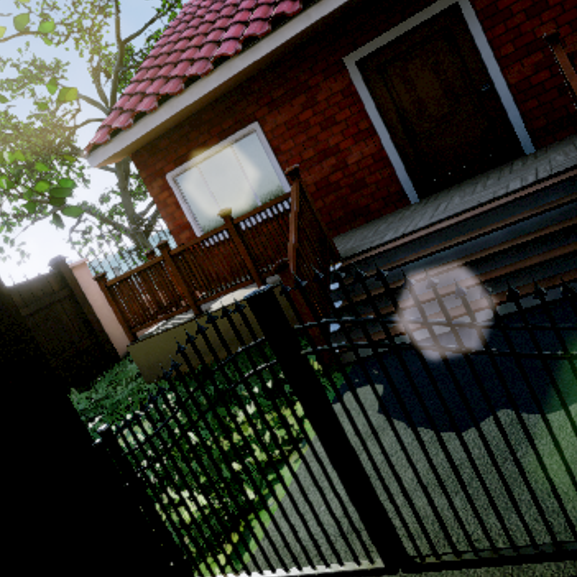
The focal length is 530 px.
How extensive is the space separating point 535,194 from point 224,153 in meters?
5.09

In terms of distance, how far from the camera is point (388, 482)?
10.5 ft

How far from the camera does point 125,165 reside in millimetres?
30641

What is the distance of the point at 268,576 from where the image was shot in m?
2.88

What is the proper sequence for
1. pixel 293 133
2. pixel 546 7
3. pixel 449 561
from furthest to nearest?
pixel 293 133 → pixel 546 7 → pixel 449 561

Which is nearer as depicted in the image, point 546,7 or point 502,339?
point 502,339

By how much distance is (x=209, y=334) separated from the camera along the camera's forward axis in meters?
7.08

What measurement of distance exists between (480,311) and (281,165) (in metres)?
4.43

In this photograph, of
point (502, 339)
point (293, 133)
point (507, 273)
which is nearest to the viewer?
point (502, 339)

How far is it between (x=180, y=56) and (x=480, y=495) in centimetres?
849

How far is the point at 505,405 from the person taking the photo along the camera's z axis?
10.7 ft

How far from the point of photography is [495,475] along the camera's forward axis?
110 inches

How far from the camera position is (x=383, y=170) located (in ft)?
24.0

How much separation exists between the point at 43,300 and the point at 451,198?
24.5 feet

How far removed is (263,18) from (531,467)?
6477 millimetres

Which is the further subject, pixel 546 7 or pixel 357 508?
pixel 546 7

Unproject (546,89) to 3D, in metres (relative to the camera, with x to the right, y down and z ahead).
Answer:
(3.18, -2.45, 6.10)

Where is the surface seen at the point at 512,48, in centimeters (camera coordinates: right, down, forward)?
(276, -296, 608)

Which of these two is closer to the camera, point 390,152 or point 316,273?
point 316,273

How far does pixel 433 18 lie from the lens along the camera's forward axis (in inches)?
250

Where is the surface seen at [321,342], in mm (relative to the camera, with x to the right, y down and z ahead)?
(319, 500, 5058)

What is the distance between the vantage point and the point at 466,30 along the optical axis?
20.5 feet

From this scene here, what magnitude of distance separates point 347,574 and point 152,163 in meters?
7.63
